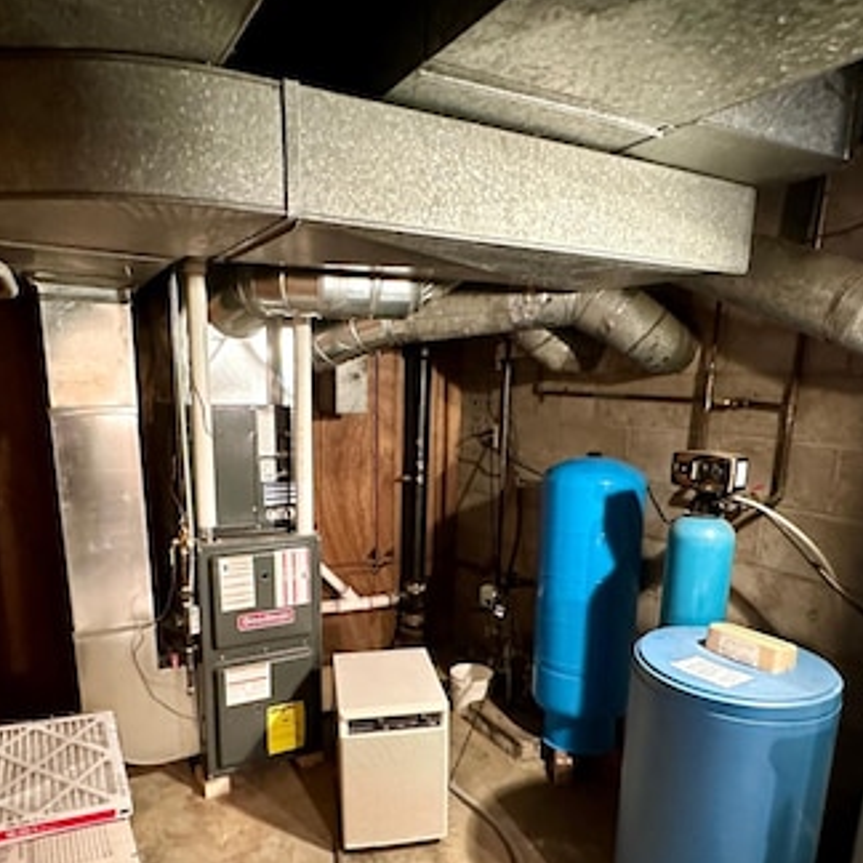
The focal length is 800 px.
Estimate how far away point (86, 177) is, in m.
1.347
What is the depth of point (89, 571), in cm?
258.0
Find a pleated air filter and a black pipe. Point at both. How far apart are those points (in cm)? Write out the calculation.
Pleated air filter: at (25, 784), depth ~ 170.2 cm
Black pipe: at (416, 491), depth ~ 356.7 cm
Offset in the image plane ~ 110.4 cm
Depth offset = 356.7 - 170.2 = 186.5 cm
Distance = sqrt(offset in the image plane**2 + depth offset**2) = sqrt(110.4**2 + 186.5**2) = 216.7 cm
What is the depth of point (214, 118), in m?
1.361
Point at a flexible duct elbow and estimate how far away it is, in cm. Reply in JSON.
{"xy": [526, 315], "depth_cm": 256.1}
